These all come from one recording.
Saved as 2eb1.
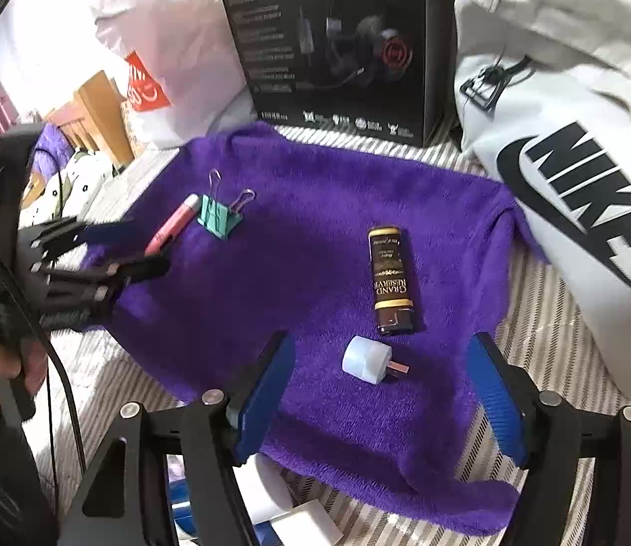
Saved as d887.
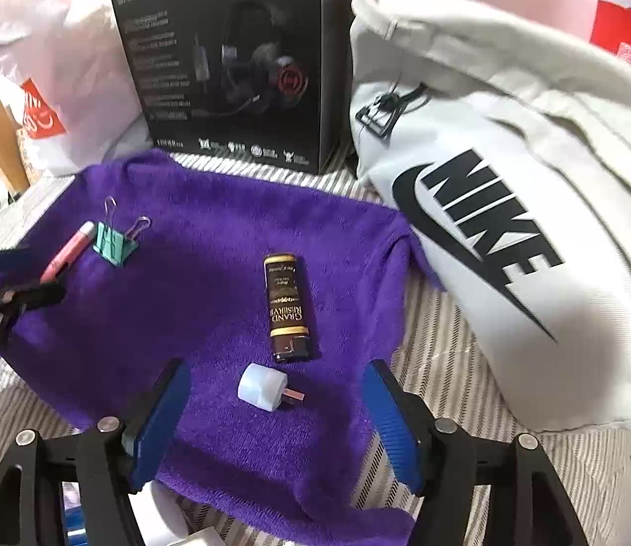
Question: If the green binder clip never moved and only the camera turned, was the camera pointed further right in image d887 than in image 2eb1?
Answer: yes

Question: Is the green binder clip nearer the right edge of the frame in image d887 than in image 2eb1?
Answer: no

